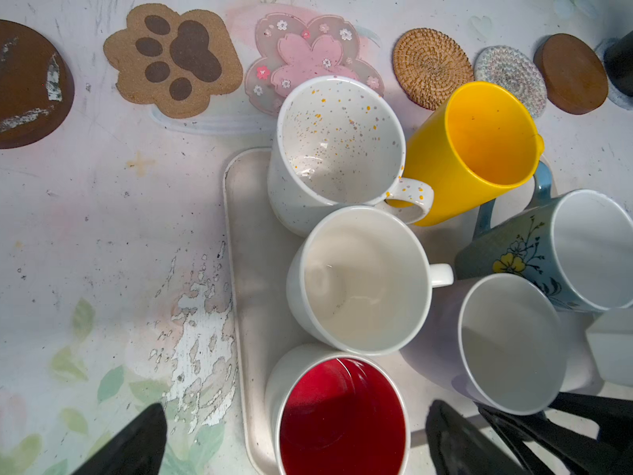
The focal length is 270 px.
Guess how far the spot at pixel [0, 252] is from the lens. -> approximately 0.191 m
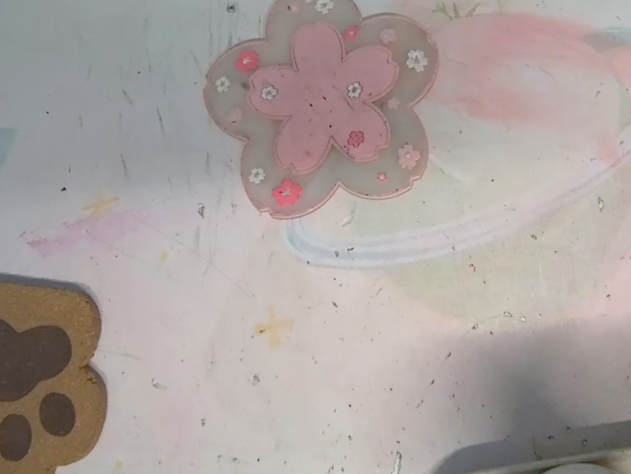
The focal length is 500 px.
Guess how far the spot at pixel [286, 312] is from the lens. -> approximately 0.318 m
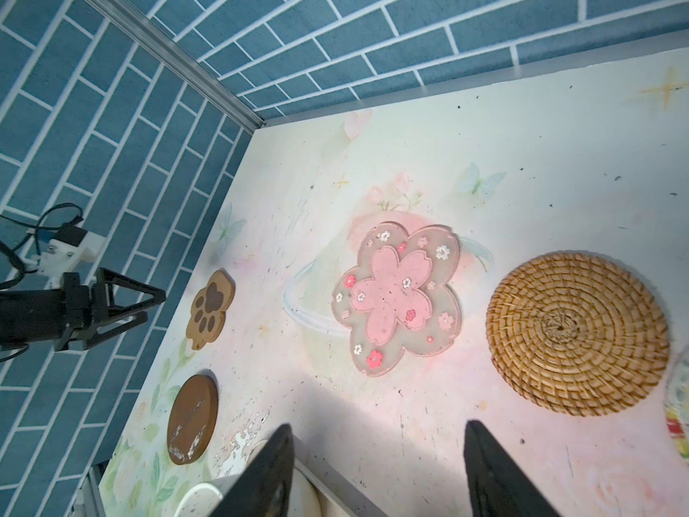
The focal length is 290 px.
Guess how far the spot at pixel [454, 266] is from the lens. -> approximately 0.267 m
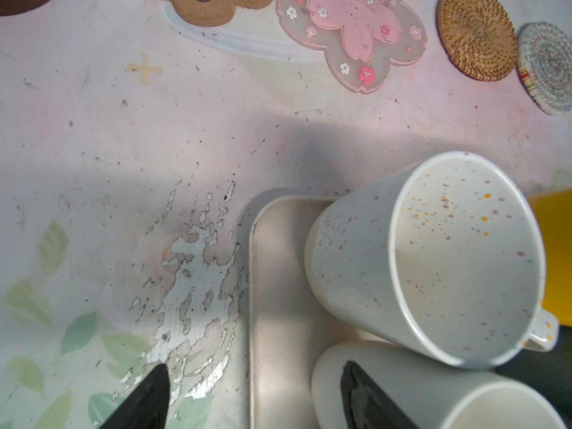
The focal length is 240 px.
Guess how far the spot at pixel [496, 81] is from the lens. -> approximately 0.304 m
